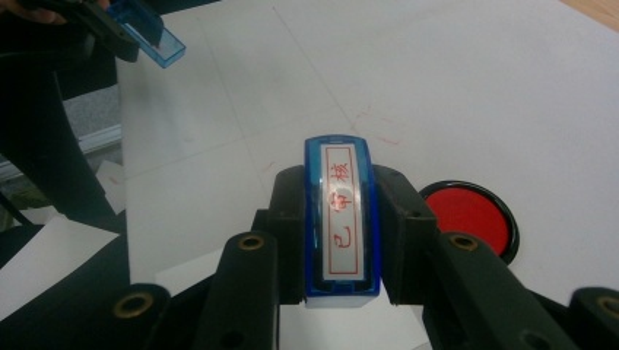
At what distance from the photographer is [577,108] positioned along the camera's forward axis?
0.894ft

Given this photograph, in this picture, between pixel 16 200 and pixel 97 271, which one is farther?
pixel 16 200

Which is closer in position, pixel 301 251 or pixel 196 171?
pixel 301 251

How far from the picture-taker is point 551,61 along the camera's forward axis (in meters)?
0.308

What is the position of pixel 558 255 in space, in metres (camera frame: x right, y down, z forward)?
(0.162, 0.053, 0.204)

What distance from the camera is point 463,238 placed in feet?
0.237

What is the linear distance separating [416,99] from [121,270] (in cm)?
28.8

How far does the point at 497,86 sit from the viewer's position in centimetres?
29.5

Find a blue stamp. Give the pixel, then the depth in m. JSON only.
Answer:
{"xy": [340, 219], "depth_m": 0.084}

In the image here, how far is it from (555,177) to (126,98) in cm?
39.4

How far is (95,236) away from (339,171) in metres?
0.277

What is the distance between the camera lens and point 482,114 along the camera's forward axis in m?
0.277

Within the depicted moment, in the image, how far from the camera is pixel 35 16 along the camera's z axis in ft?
0.719

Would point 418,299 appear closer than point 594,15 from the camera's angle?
Yes

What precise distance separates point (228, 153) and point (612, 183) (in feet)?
0.971

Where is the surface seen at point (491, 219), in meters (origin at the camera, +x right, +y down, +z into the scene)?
(0.120, 0.030, 0.208)

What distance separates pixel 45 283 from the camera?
0.238 metres

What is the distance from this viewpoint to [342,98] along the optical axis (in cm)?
30.1
